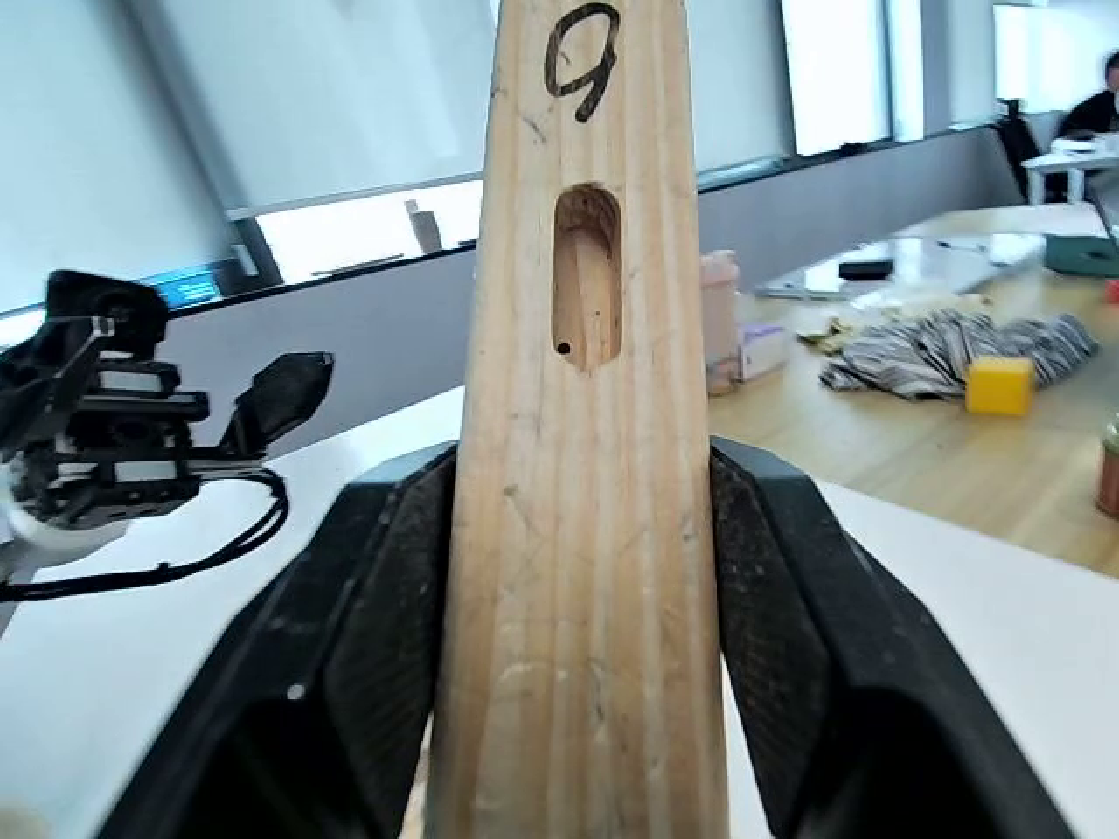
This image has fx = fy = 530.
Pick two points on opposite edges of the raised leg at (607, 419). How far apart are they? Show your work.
Physical size ~ 3.9 cm
Edge pixels: (462, 419), (707, 419)
Apparent size = 707 - 462 = 245 px
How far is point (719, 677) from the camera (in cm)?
7.4
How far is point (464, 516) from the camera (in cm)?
7.8
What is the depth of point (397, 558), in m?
0.065
